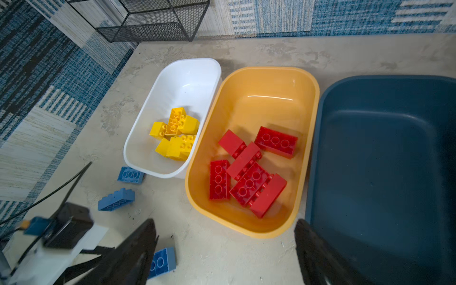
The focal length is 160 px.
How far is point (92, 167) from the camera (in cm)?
42.9
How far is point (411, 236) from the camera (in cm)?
19.3
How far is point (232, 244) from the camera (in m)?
0.26
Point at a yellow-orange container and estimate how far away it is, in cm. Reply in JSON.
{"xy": [269, 97], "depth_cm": 32.4}
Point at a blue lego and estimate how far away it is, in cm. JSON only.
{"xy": [122, 197], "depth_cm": 32.1}
